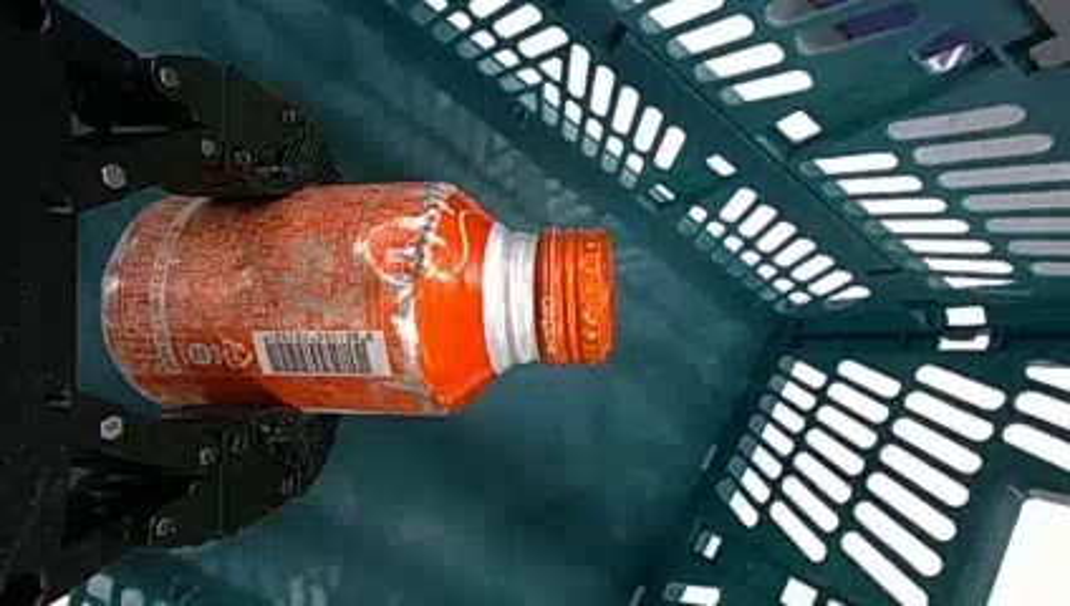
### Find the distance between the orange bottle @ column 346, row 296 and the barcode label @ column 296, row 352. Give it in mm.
22 millimeters

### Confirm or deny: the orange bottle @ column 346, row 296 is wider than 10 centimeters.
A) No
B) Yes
A) No

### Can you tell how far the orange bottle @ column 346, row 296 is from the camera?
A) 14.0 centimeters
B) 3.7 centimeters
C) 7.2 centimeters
A) 14.0 centimeters

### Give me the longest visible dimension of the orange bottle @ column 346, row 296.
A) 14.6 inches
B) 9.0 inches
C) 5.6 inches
C) 5.6 inches

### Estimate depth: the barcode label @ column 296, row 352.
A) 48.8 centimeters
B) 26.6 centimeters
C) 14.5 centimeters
C) 14.5 centimeters

